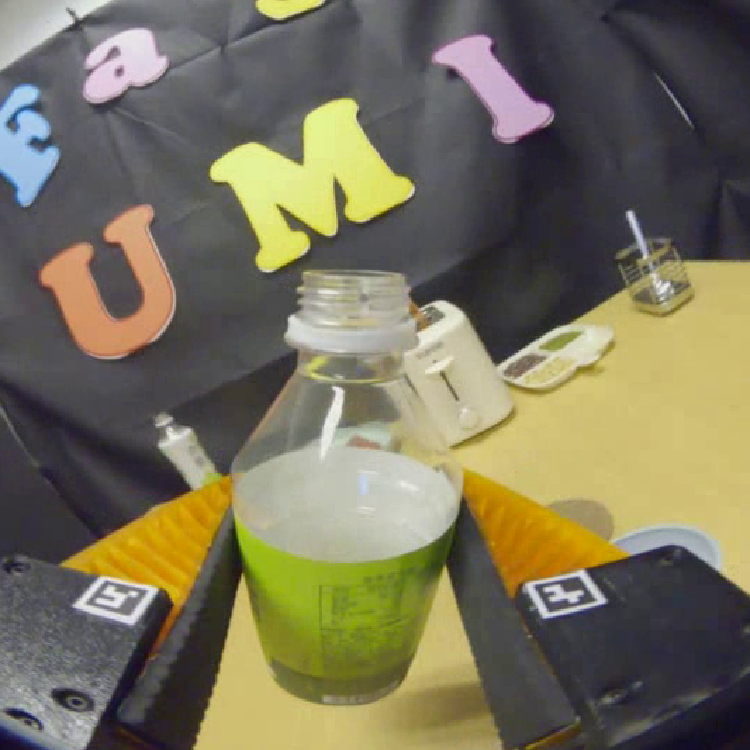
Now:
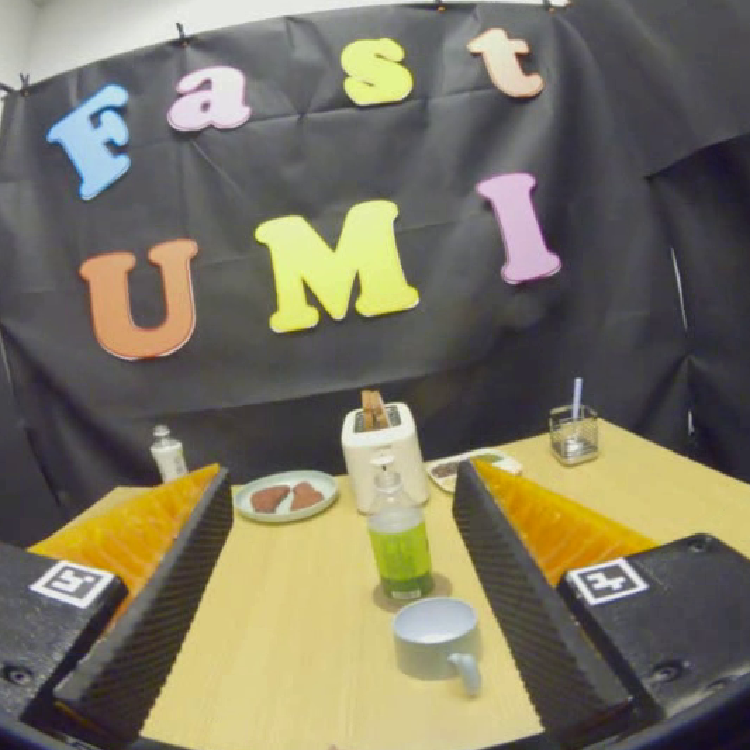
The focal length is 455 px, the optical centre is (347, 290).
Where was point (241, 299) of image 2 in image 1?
[216, 249]
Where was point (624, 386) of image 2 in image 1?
[673, 222]
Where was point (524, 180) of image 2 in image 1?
[480, 41]
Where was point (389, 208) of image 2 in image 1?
[347, 105]
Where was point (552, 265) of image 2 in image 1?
[544, 114]
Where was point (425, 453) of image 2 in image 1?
[491, 353]
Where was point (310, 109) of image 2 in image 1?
[229, 39]
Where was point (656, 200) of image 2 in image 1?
[621, 34]
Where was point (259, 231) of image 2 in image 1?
[214, 171]
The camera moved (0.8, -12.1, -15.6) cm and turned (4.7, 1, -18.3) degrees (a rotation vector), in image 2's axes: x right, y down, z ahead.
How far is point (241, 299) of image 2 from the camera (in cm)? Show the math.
Same point in image 1: (216, 249)
Lens distortion: too large to triangulate
Depth by eye ≈ 99.5 cm
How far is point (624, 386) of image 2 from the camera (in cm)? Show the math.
Same point in image 1: (673, 222)
Lens distortion: too large to triangulate
Depth by eye ≈ 98.1 cm
